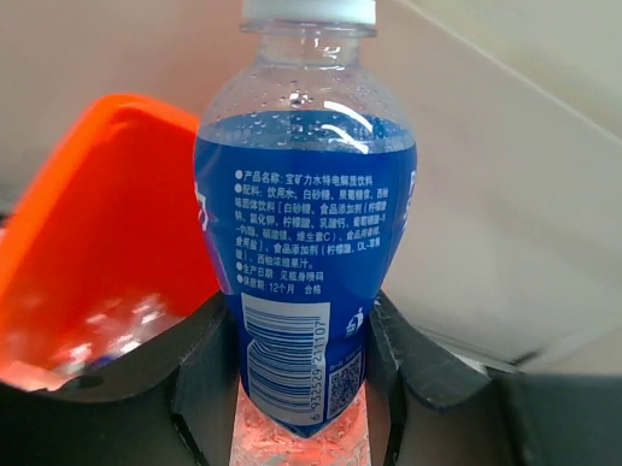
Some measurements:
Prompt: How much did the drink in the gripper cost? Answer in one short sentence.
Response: The photo can't show what the drink cost.

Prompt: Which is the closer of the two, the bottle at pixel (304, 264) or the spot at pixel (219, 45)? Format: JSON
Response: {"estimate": "bottle at pixel (304, 264)"}

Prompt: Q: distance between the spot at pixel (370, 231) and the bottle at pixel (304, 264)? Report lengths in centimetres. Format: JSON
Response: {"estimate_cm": 1.7}

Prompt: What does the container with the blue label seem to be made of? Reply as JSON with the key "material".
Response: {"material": "clear plastic"}

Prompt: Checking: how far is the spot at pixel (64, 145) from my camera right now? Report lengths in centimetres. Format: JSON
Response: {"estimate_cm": 38.1}

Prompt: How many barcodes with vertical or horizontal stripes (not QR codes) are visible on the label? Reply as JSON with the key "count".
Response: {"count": 1}

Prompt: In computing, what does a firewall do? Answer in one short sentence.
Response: A firewall filters network traffic to block unwanted connections.

